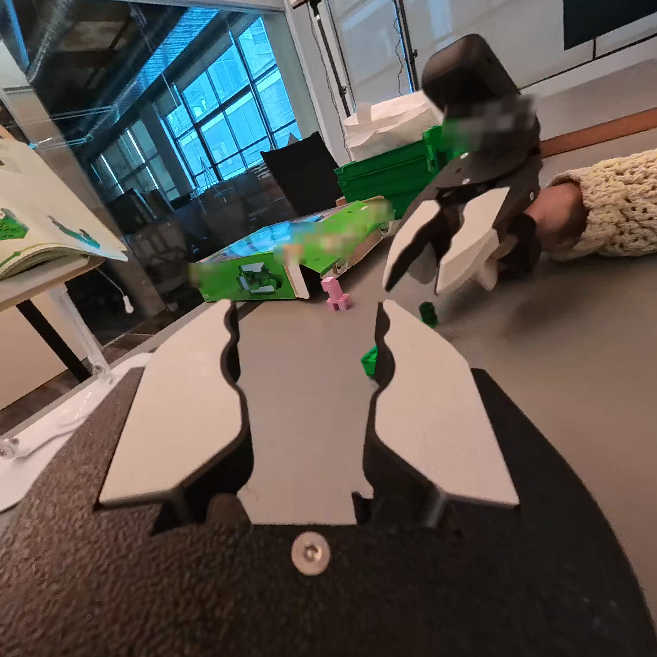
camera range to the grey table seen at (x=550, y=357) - 22.4 cm.
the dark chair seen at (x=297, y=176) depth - 145.6 cm.
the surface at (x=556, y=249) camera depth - 29.5 cm.
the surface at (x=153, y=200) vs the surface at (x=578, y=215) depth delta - 415.5 cm.
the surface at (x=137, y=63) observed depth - 391.7 cm.
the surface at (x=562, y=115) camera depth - 86.9 cm.
